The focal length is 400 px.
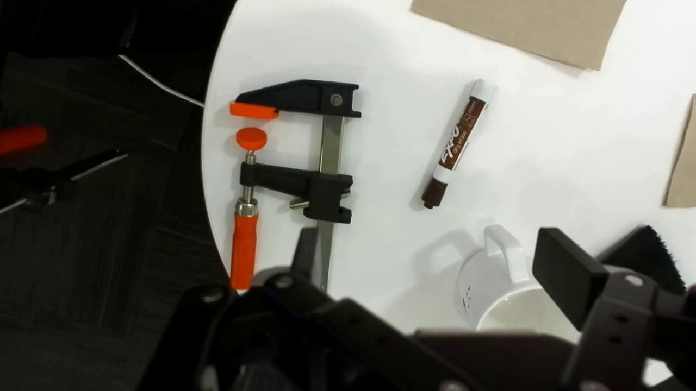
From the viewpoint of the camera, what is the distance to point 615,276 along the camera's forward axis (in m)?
0.118

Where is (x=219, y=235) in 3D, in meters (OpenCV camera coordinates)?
(-0.126, 0.037, 0.382)

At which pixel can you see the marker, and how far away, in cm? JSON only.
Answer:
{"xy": [457, 143], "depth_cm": 33.8}

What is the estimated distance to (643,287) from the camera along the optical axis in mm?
111

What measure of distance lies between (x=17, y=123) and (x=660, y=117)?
1.307 meters

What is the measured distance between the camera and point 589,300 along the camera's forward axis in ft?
0.407

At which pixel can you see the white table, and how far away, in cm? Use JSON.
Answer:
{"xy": [304, 43], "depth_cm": 32.4}

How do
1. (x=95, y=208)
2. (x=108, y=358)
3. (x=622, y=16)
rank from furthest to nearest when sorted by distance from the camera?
(x=108, y=358) → (x=95, y=208) → (x=622, y=16)

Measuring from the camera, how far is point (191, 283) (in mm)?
1199

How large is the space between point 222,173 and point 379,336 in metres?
0.306

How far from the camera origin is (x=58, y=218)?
43.70 inches

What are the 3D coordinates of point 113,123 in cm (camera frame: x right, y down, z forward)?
(-60.8, -18.8, 102.0)

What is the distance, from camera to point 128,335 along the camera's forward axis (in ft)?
4.118

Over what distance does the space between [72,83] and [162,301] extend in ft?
2.140

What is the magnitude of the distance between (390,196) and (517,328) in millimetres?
163

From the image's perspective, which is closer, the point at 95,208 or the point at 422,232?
the point at 422,232

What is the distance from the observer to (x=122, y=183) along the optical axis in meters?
1.080

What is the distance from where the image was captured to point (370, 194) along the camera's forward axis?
0.370 m

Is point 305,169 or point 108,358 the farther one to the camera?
point 108,358
